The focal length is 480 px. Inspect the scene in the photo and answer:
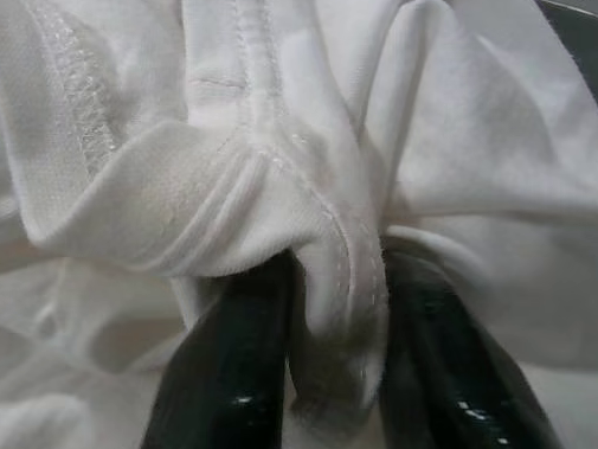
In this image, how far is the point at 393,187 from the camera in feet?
0.293

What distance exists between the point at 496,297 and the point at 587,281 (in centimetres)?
2.4

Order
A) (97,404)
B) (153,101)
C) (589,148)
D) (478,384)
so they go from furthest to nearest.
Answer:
(97,404) → (589,148) → (153,101) → (478,384)

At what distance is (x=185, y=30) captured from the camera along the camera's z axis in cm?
9.2

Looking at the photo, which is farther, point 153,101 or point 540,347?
point 540,347

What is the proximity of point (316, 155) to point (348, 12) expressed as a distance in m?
0.038

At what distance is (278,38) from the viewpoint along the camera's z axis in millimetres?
93

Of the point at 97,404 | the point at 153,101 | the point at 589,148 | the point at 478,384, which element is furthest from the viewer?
the point at 97,404

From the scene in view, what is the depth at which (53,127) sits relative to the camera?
7.3 cm

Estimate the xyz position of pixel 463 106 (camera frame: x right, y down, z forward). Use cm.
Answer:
(3.2, -2.3, 9.2)

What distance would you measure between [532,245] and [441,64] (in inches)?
1.60

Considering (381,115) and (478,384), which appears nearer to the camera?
(478,384)

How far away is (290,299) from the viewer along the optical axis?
72 millimetres

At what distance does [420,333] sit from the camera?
0.219 ft

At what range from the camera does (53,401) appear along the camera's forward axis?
13.1 cm

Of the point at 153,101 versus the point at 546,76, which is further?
the point at 546,76

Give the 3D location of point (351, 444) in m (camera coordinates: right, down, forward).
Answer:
(0.010, 0.041, 0.086)

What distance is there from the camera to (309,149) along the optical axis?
0.077 m

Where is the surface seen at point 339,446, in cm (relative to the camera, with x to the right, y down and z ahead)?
(0.7, 3.8, 8.0)

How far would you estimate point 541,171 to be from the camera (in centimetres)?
9.7

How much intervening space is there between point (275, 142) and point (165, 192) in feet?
0.062
